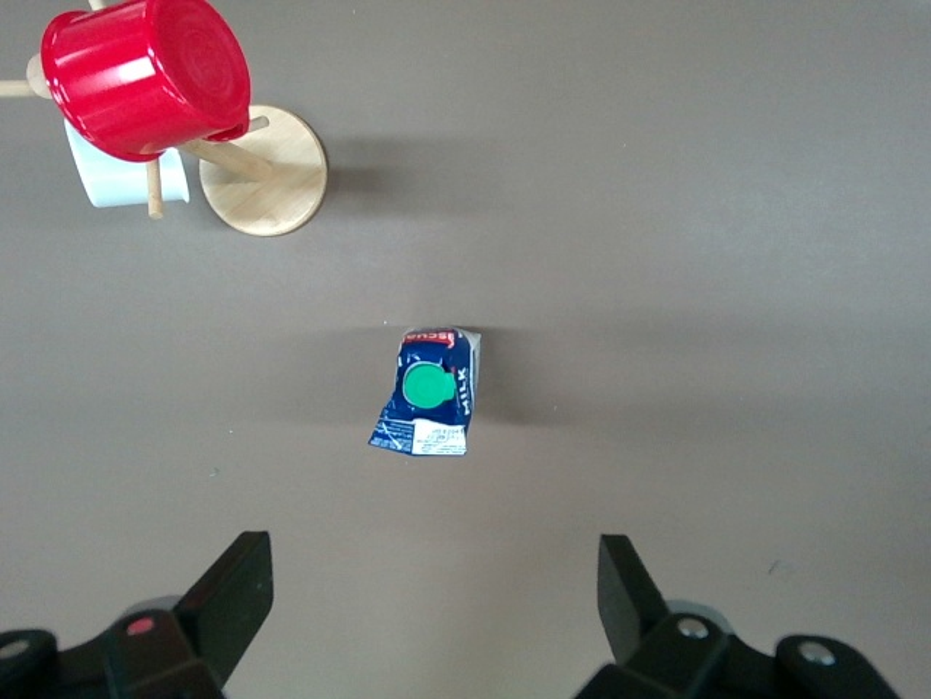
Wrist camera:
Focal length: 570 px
gripper lateral delta to the round green cap at (428, 385): 19 millimeters to the left
the round green cap at (428, 385) above/below tool axis (wrist cam): 21 millimeters up
